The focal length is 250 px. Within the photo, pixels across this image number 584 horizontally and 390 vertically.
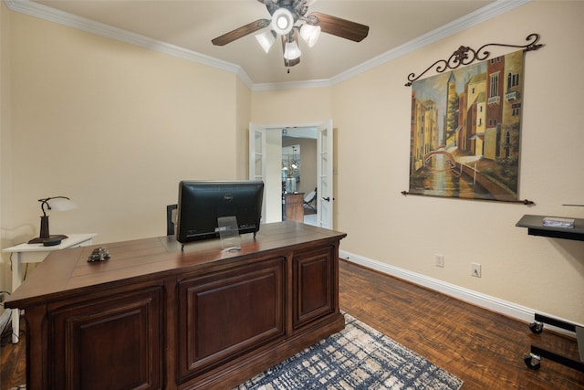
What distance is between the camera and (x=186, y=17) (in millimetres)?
2533

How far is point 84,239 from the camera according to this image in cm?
228

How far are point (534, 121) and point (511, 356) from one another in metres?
1.88

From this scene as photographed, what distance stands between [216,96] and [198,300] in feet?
9.66

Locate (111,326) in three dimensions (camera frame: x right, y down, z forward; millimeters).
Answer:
(-817, 596, 1139)

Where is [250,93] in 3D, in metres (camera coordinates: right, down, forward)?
(-0.71, -1.73, 4.29)

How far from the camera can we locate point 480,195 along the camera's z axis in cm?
246

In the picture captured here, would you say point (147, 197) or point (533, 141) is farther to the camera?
point (147, 197)

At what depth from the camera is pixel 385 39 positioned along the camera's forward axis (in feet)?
9.56

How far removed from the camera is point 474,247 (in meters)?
2.54

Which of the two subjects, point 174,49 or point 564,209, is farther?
point 174,49

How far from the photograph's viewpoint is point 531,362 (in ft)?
5.47

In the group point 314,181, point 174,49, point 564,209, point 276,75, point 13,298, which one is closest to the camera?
point 13,298

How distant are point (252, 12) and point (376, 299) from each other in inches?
123

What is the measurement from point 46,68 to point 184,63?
4.49ft

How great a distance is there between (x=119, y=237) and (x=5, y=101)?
5.03ft

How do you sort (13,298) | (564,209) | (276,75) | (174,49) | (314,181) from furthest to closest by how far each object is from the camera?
1. (314,181)
2. (276,75)
3. (174,49)
4. (564,209)
5. (13,298)

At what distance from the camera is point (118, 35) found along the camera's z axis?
2.75 m

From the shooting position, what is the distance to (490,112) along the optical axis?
2.36 meters

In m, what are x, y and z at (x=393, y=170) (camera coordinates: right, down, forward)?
(1.33, -0.32, 3.27)

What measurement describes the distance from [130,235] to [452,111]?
3.81 meters

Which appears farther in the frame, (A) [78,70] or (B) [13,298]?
(A) [78,70]

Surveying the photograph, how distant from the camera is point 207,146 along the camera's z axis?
3.45 m
